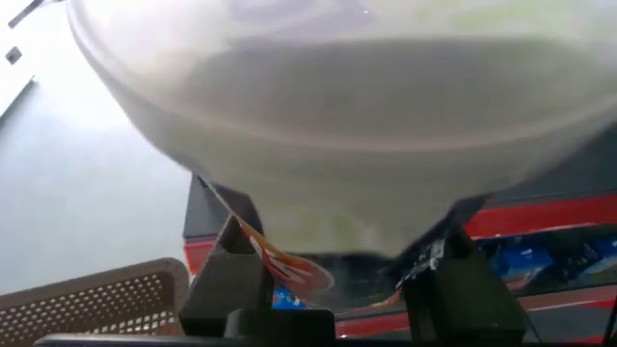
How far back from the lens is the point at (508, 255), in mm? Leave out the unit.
527

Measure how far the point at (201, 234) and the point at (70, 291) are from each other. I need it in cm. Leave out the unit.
18.9

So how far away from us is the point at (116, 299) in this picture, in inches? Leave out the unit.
16.1

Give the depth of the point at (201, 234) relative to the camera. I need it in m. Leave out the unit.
0.375

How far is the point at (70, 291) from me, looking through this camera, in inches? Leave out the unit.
15.5

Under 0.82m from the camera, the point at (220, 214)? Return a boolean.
true

